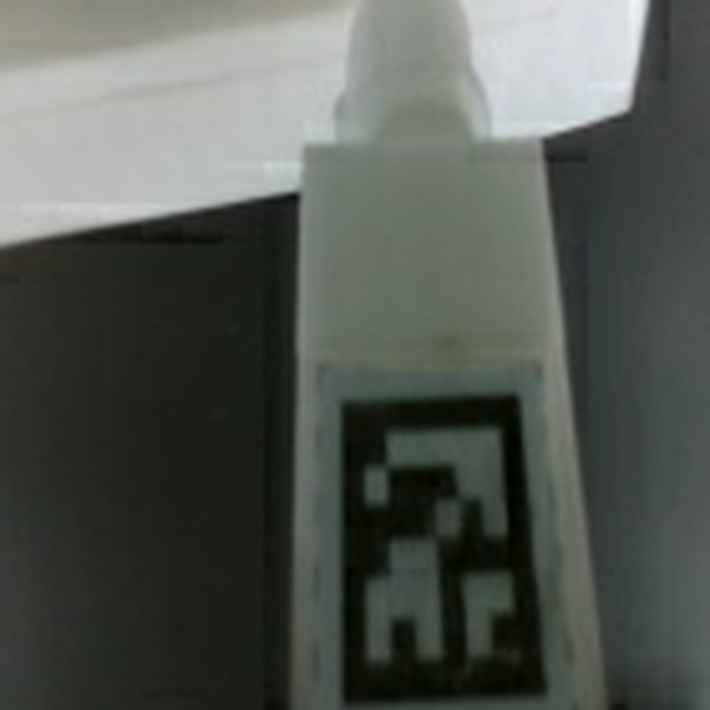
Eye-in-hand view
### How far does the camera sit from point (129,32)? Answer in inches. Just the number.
6.7

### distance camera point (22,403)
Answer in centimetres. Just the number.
25.8

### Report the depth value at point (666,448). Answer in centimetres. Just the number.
29.9

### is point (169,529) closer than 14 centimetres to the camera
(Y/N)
N

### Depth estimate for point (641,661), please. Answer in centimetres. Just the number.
37.9

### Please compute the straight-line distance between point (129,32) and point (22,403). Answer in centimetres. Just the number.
11.4

